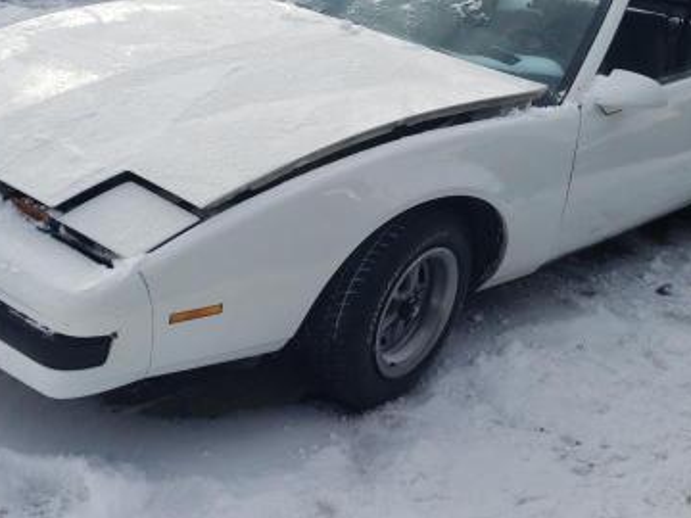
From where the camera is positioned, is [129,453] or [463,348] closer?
[129,453]

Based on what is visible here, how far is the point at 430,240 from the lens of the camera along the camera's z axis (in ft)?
9.46

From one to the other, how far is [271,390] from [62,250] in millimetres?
949

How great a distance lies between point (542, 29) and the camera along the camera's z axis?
353 centimetres

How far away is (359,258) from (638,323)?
161cm

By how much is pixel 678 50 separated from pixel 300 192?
7.65ft

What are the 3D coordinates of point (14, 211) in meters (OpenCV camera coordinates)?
(-0.89, -0.13, 2.54)

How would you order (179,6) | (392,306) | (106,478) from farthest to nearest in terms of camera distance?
(179,6)
(392,306)
(106,478)

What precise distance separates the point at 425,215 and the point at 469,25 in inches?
42.0

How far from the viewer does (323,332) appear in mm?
2773

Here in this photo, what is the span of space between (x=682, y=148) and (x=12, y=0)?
246 inches

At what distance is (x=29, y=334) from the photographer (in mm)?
2367

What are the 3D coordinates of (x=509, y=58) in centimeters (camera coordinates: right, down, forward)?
(61, -74, 344)

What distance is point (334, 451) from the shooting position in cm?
281

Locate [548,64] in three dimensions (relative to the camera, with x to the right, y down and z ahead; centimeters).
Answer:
(74, -71, 340)

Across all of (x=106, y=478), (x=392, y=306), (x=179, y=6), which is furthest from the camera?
(x=179, y=6)

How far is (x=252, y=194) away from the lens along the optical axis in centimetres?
246

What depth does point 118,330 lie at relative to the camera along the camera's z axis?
230 cm

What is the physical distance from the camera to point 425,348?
10.3 feet

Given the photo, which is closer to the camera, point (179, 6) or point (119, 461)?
point (119, 461)

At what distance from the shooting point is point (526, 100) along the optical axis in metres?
3.17

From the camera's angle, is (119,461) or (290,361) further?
(290,361)

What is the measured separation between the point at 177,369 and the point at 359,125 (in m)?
0.86
